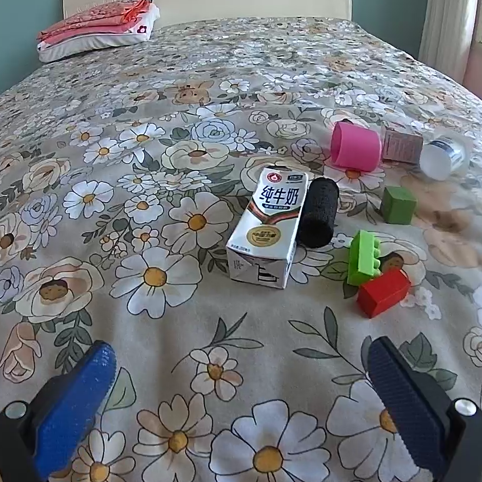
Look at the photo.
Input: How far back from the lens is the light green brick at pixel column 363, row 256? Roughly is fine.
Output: approx. 24 cm
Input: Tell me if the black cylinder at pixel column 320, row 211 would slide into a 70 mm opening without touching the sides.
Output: yes
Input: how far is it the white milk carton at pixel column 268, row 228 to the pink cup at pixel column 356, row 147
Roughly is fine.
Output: approx. 18 cm
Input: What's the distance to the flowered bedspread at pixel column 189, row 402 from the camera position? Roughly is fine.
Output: approx. 19 cm
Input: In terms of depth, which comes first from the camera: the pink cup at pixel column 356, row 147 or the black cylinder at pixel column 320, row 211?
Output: the black cylinder
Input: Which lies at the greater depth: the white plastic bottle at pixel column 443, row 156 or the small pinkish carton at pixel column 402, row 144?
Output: the small pinkish carton
